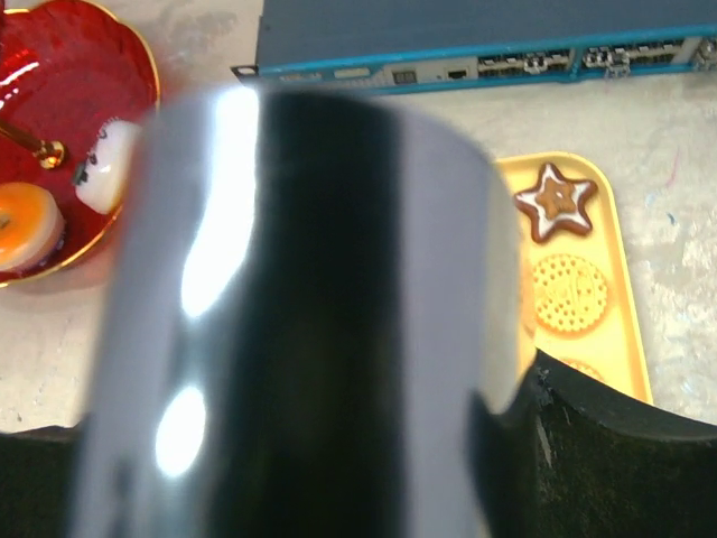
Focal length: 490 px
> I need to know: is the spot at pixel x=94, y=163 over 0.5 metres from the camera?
No
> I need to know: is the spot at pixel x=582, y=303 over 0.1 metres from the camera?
Yes
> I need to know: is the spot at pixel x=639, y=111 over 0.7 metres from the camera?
No
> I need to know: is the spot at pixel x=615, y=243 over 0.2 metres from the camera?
Yes
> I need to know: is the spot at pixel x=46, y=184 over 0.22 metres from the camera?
Yes
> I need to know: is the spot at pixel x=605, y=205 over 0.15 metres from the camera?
Yes
